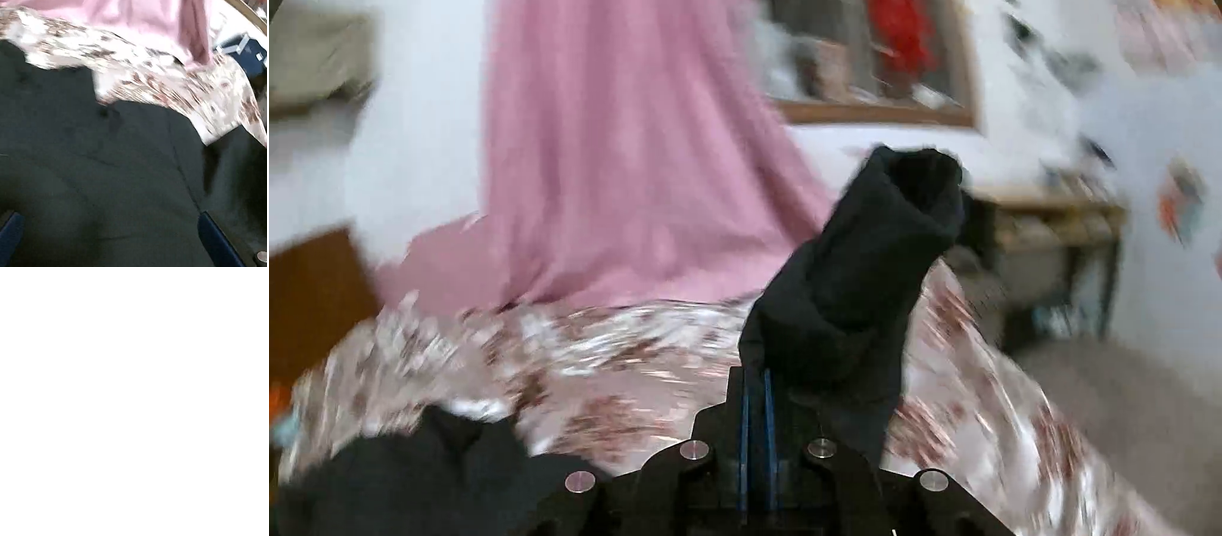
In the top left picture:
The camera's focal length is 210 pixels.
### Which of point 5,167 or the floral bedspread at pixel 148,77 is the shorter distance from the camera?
It looks like point 5,167 is nearer.

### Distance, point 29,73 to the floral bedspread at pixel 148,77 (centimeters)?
It comes to 27.0 centimeters.

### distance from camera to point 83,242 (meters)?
0.172 meters or so.

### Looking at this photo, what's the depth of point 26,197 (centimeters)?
17.8 centimeters or so.

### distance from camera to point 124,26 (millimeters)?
It's 952 millimeters away.

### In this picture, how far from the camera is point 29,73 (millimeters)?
Point 29,73 sits about 289 millimeters away.

